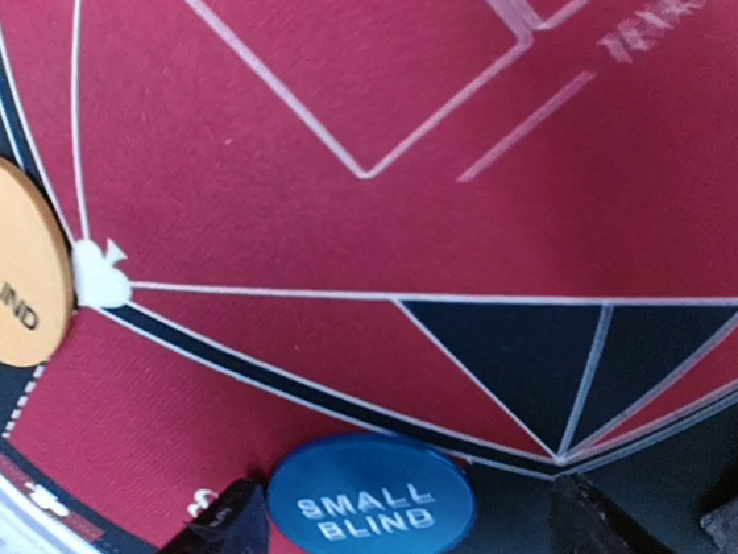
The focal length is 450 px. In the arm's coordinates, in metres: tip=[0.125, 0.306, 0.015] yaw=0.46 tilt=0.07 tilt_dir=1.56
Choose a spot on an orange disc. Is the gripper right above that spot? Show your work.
Orange disc: at (21, 257)
Going straight down, the gripper lands at: (408, 504)
Error right in the picture ≈ -0.077 m
Error up in the picture ≈ 0.063 m
Picture right, in the arm's axes = (cos(yaw), sin(yaw)) = (cos(0.46), sin(0.46)) = (0.896, 0.444)
Picture up, in the arm's axes = (-sin(yaw), cos(yaw)) = (-0.444, 0.896)
Move = error right × picture right + error up × picture up = -0.077 × (0.896, 0.444) + 0.063 × (-0.444, 0.896) = (-0.097, 0.022) m
Goal = tip + move = (0.125, 0.306) + (-0.097, 0.022) = (0.028, 0.328) m
Distance to move = √((-0.097)² + 0.022²) = 0.099 m
Lined up (within 0.02 m)? 0.099 ≥ 0.02, so no
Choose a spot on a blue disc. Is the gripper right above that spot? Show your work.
Blue disc: at (373, 501)
Going straight down, the gripper lands at: (408, 504)
Error right in the picture ≈ -0.008 m
Error up in the picture ≈ 0.002 m
Picture right, in the arm's axes = (cos(yaw), sin(yaw)) = (cos(0.46), sin(0.46)) = (0.896, 0.444)
Picture up, in the arm's axes = (-sin(yaw), cos(yaw)) = (-0.444, 0.896)
Move = error right × picture right + error up × picture up = -0.008 × (0.896, 0.444) + 0.002 × (-0.444, 0.896) = (-0.008, -0.002) m
Goal = tip + move = (0.125, 0.306) + (-0.008, -0.002) = (0.117, 0.304) m
Distance to move = √((-0.008)² + (-0.002)²) = 0.008 m
Lined up (within 0.02 m)? 0.008 < 0.02, so yes
